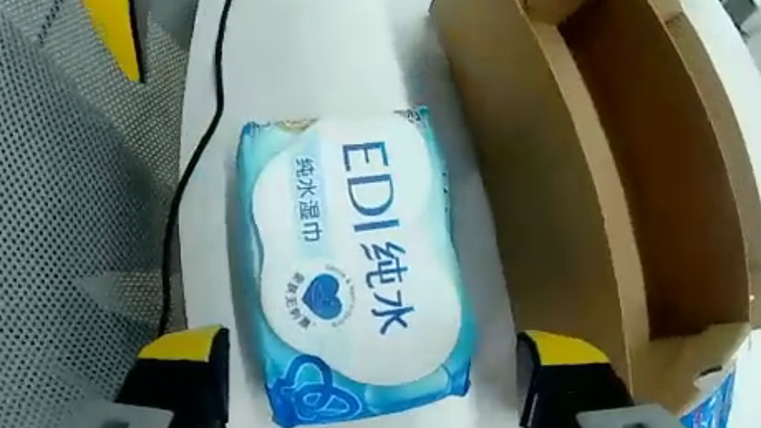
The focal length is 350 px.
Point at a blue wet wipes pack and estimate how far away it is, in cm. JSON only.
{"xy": [363, 327], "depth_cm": 11.6}
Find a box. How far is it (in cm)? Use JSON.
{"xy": [614, 158], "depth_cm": 22.5}
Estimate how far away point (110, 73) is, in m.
0.159
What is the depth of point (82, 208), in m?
0.131
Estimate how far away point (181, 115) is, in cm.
20.2
